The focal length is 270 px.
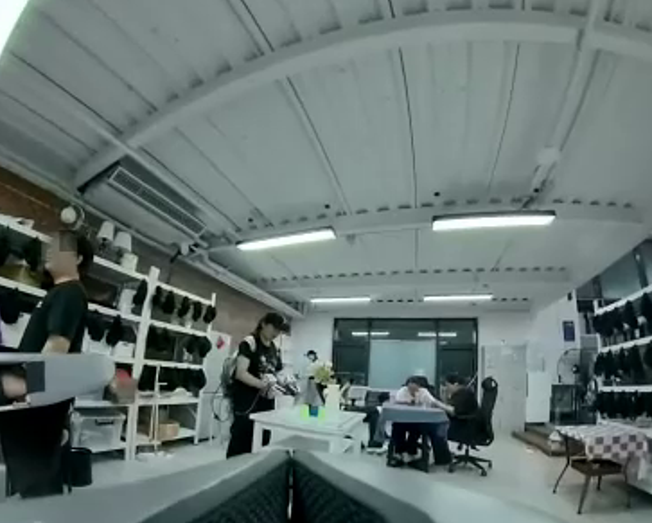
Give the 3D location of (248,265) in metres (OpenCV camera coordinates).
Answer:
(-1.399, 0.043, 4.845)

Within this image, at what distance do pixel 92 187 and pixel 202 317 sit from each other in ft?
6.461

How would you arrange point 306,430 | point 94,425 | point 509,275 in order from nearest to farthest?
point 306,430 → point 94,425 → point 509,275

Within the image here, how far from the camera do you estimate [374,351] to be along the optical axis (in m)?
5.389

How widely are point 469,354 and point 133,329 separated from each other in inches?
222.79

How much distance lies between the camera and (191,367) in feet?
9.370

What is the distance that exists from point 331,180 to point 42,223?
2.993 metres

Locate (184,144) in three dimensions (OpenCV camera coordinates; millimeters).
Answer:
(-1231, -1098, 2226)

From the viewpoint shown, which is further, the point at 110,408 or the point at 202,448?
the point at 202,448

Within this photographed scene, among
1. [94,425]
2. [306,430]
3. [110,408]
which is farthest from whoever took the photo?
[110,408]

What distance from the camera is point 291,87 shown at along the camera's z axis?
71.13 inches

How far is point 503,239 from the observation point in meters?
3.449

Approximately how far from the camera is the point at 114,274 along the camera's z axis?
2.218 m

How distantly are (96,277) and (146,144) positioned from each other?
57.73 inches

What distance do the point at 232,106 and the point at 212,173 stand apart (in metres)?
0.856

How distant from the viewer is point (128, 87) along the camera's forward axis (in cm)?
162.2

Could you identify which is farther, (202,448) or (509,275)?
(509,275)

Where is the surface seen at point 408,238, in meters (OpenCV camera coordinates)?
(1.108, -0.328, 3.682)

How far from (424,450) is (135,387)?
324.1 centimetres

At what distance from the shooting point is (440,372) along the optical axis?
498.9cm

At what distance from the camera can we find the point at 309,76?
173.9 centimetres

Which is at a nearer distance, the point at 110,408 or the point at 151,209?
the point at 110,408

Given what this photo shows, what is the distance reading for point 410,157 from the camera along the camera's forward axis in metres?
2.386
